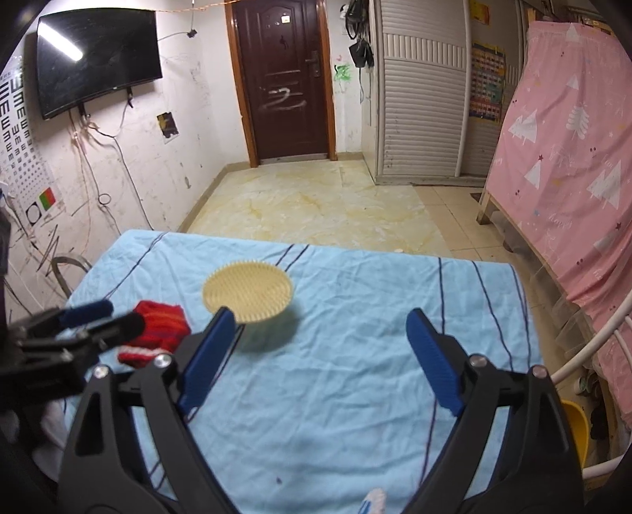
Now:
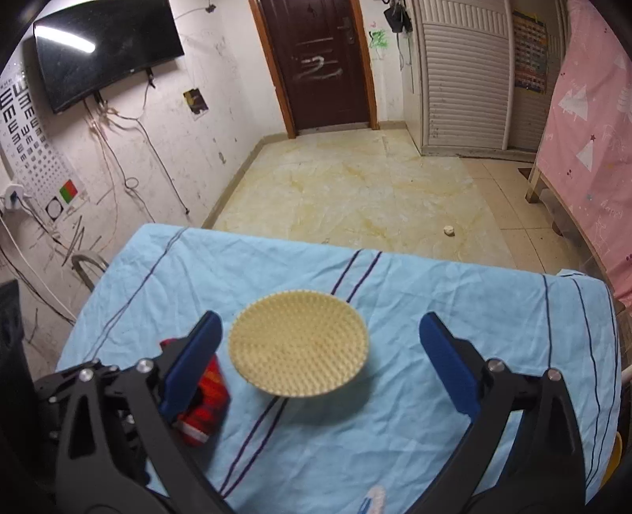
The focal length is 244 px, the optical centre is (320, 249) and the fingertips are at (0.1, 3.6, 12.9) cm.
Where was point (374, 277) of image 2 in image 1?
[302, 259]
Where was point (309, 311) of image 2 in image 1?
[255, 273]
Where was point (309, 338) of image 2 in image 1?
[256, 291]
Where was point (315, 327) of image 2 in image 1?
[259, 284]
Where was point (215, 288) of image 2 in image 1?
[190, 270]
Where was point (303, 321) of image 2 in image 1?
[251, 280]
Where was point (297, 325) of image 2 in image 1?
[248, 282]
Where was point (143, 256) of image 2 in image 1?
[130, 252]
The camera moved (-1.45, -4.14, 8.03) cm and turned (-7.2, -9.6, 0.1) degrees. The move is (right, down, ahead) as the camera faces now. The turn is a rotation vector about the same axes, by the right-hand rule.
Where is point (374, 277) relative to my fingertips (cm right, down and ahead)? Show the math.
Same point in image 1: (302, 259)
Lens distortion: small
Without the rotation = (302, 259) rotated by (7.2, 9.6, -0.1) degrees = (343, 228)
Shift in y = 228 - 277 = -49 px
Pixels from centre = 228 - 249 = -21 px
Depth = (focal length * move down - pixels from centre * move ahead) / shift = (244 * (-4.14) - (-21) * 8.03) / (-49) = (-1010.16 - (-168.63)) / (-49) = -841.53 / (-49) = 17.2 cm
Right of the camera = (x - centre x) * depth / focal length = (374 - 320) * 17.2 / 244 = 3.8 cm
Down from the camera = (y - centre y) * depth / focal length = (277 - 249) * 17.2 / 244 = 2.0 cm
Offset = (right, down, depth) - fingertips = (3.8, 2.0, 17.2) - (0.1, 3.6, 12.9) = (3.7, -1.6, 4.3) cm
Would the fingertips close on that exact spot? no
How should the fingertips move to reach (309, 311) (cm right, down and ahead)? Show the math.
Same point in image 1: (255, 273)
Lens distortion: small
Without the rotation = (255, 273) rotated by (7.2, 9.6, -0.1) degrees = (298, 242)
Shift in y = 242 - 311 = -69 px
Pixels from centre = 242 - 249 = -7 px
Depth = (focal length * move down - pixels from centre * move ahead) / shift = (244 * (-4.14) - (-7) * 8.03) / (-69) = (-1010.16 - (-56.21)) / (-69) = -953.95 / (-69) = 13.8 cm
Right of the camera = (x - centre x) * depth / focal length = (309 - 320) * 13.8 / 244 = -0.6 cm
Down from the camera = (y - centre y) * depth / focal length = (311 - 249) * 13.8 / 244 = 3.5 cm
Offset = (right, down, depth) - fingertips = (-0.6, 3.5, 13.8) - (0.1, 3.6, 12.9) = (-0.7, -0.1, 0.9) cm
Would the fingertips close on that exact spot? maybe
